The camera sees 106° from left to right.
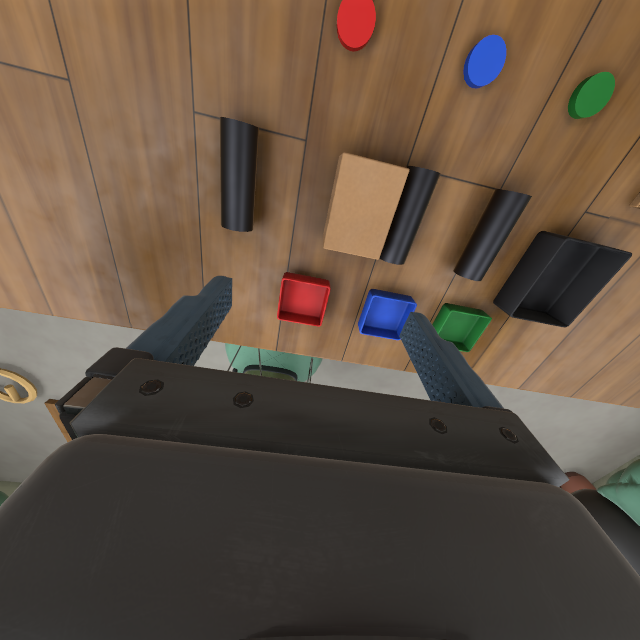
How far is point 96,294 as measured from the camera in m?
0.427

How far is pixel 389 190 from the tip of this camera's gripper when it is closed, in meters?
0.217

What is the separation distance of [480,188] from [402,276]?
0.158 metres

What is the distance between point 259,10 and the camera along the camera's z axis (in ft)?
0.830

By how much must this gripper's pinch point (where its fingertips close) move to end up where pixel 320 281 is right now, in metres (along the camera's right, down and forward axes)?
(0.000, -0.056, 0.244)

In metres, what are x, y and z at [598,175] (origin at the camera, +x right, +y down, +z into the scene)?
(0.384, -0.199, 0.332)

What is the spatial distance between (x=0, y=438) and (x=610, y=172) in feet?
11.963

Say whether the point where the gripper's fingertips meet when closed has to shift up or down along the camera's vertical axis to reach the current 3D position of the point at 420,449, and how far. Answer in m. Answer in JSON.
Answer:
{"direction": "down", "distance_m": 0.037}

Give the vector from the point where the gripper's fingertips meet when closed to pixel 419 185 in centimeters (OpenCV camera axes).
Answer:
(12.3, -16.1, 14.8)

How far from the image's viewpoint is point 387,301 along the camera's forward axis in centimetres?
43.0

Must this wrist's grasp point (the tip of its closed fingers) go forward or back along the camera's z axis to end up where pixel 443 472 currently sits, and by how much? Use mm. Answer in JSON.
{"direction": "back", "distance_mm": 99}

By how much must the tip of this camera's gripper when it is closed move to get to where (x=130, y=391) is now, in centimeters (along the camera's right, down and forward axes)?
(-4.3, 2.3, -9.9)

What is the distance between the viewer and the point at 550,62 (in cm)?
27.3

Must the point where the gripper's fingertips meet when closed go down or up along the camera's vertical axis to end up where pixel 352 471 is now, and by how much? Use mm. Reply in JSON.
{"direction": "down", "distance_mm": 38}

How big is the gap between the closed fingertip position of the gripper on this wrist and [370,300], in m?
0.264

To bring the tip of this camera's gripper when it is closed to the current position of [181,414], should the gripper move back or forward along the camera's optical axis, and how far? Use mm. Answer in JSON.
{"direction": "back", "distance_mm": 101}

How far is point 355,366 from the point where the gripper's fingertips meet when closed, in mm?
1462

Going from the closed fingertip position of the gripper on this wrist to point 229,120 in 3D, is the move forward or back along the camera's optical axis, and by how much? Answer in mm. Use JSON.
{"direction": "forward", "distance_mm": 114}

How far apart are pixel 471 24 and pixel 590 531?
0.431m

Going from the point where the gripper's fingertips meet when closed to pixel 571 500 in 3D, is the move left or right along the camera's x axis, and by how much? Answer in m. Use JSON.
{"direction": "right", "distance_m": 0.054}
